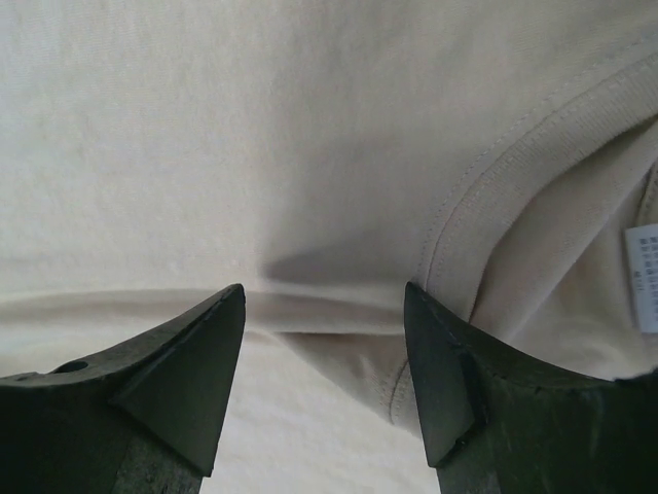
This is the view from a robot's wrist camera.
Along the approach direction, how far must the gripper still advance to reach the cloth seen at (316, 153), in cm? About 2.6 centimeters, forward only.
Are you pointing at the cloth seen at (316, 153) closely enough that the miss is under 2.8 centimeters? No
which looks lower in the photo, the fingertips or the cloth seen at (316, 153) The fingertips are lower in the photo.
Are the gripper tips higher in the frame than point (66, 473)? Yes.
